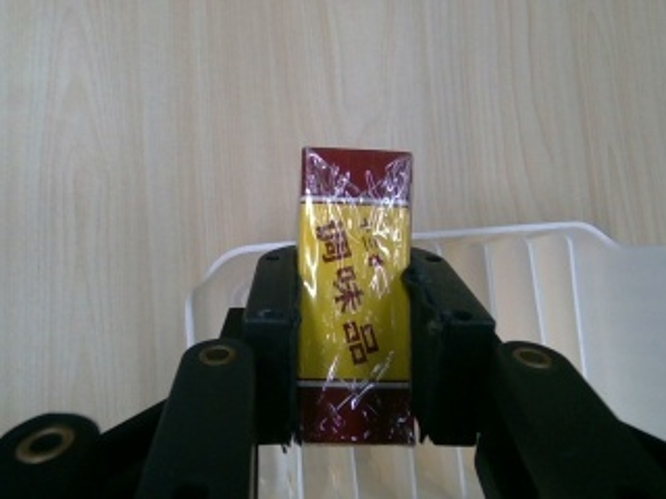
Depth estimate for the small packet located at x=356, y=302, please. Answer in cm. 9.1 centimeters.
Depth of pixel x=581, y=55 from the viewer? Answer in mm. 330 millimeters.
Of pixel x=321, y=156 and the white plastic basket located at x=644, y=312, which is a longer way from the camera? The white plastic basket located at x=644, y=312.
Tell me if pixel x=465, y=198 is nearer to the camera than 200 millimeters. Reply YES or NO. NO.
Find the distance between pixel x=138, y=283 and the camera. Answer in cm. 25.1 centimeters.
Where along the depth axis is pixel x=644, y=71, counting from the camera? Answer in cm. 34.1 centimeters.
